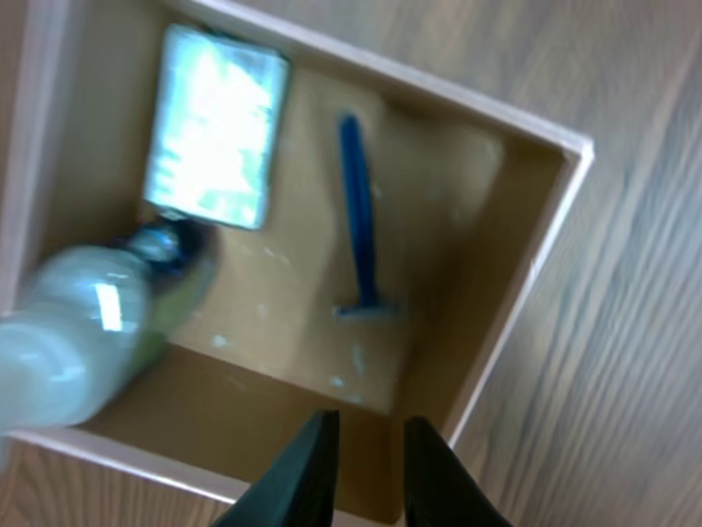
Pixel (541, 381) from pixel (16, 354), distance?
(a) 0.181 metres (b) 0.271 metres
(b)
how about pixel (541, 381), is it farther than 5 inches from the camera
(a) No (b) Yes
(b)
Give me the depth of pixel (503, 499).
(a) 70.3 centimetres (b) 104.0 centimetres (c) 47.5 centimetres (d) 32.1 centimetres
(d)
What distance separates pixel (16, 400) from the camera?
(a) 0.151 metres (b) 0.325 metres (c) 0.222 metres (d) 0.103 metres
(a)
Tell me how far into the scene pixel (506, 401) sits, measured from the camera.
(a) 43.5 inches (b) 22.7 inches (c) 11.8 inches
(c)
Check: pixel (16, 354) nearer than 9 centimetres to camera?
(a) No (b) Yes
(a)
